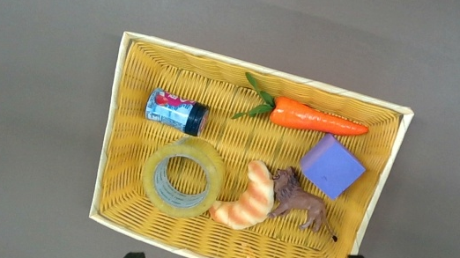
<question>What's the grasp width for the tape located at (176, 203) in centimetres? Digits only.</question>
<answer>11.9</answer>
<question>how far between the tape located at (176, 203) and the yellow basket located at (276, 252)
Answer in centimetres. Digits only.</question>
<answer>16.9</answer>
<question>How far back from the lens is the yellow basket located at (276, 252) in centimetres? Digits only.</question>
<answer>52.5</answer>
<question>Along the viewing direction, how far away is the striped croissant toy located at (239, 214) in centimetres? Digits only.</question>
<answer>50.6</answer>
